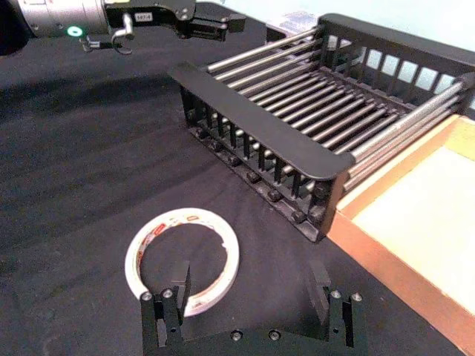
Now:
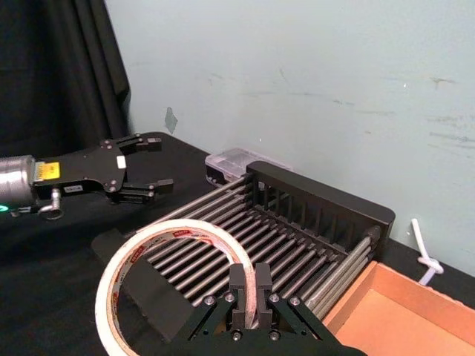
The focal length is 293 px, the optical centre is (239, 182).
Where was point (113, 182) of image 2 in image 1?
[184, 10]
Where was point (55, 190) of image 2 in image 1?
[126, 16]
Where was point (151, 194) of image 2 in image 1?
[224, 27]
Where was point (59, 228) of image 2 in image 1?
[122, 81]
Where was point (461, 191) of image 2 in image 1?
out of view
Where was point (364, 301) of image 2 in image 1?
[433, 155]
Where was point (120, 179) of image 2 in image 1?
[191, 8]
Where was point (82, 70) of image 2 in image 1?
out of view
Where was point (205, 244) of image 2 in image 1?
[268, 97]
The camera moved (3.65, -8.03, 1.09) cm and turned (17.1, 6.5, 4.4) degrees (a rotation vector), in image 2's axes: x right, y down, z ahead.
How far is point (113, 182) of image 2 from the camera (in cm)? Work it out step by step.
In image 1: (184, 10)
Lens distortion: small
Without the rotation = (184, 10) rotated by (-17.1, -6.5, -4.4) degrees = (148, 115)
Shift in y = 115 - 182 = -67 px
Pixels from centre = 115 - 182 = -67 px
Depth = (focal length * move down - pixels from centre * move ahead) / shift = (293 * (-8.03) - (-67) * 1.09) / (-67) = (-2352.79 - (-73.03)) / (-67) = -2279.76 / (-67) = 34.0 cm
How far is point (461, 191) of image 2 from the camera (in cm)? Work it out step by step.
In image 1: out of view, so can't triangulate
Depth: about 34.2 cm
